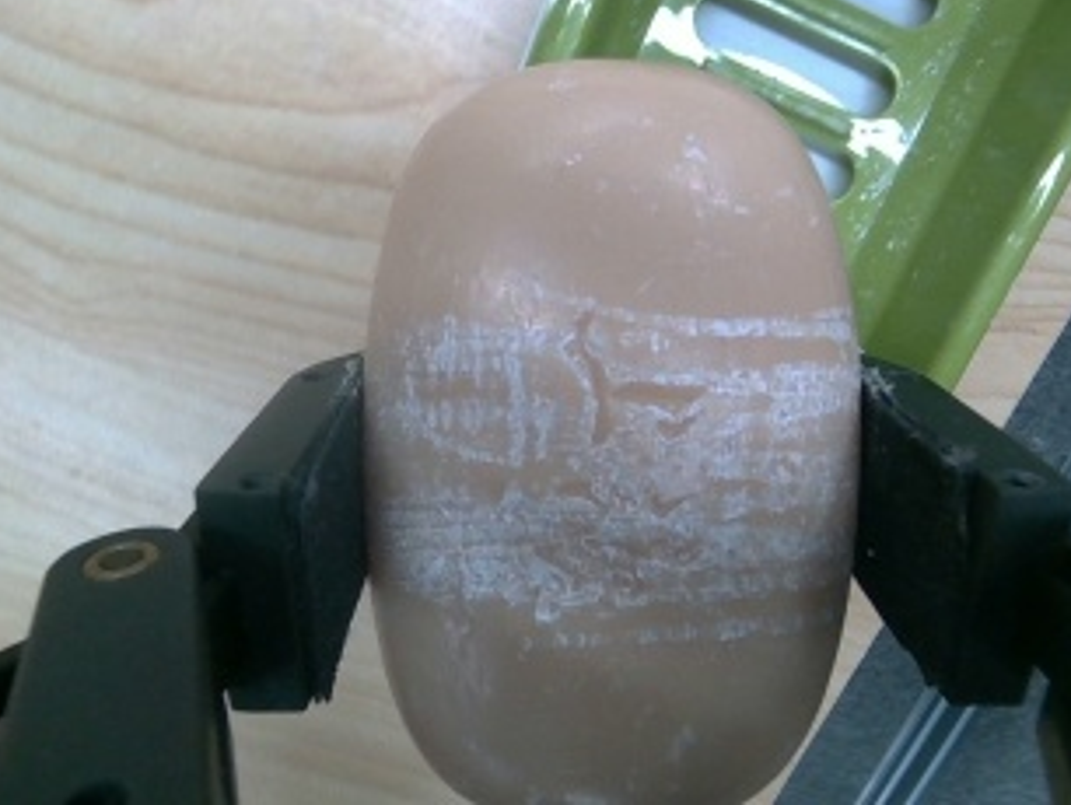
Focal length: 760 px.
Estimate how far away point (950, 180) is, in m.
0.152
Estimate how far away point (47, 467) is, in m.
0.172
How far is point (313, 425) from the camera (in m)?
0.071
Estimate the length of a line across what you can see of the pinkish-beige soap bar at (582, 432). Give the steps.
True size ~ 4.9 cm
Endpoints: (369, 432), (859, 432)
Apparent size = 859 - 369 = 490 px
